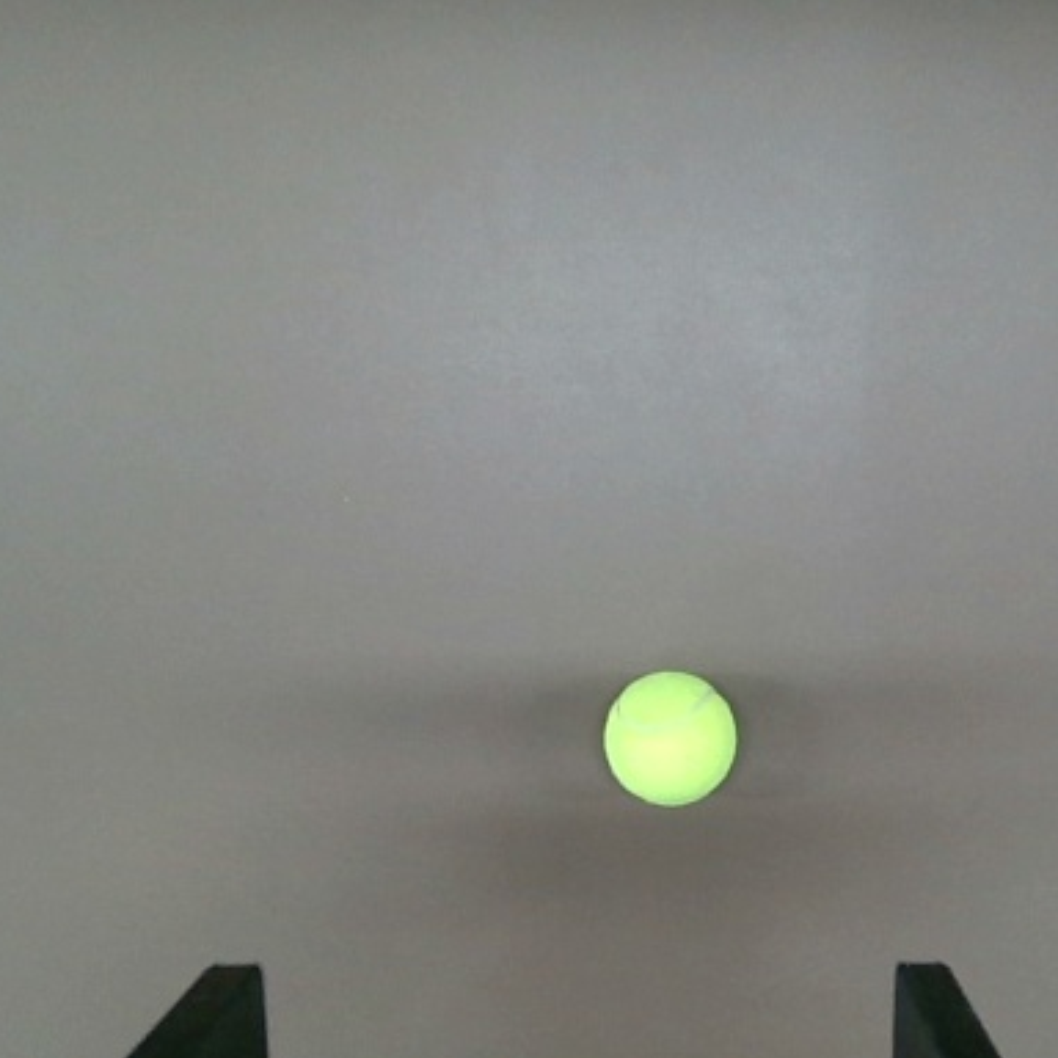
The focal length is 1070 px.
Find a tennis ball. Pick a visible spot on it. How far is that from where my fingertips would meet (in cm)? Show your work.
Where the fingertips would meet: at (583, 986), depth ≈ 16.4 cm
Tennis ball: at (670, 728), depth ≈ 49.9 cm
Ahead = object depth - fingertip depth = 49.9 - 16.4 = 33.5 cm
Right of the fingertips ≈ 2.0 cm
Down from the fingertips ≈ 0.6 cm
Total distance = √(ahead² + right² + down²) = √(33.5² + 2.0² + 0.6²) = 33.6 cm
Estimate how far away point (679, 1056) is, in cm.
57.4
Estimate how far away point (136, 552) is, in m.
0.551
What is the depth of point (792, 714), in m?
0.552
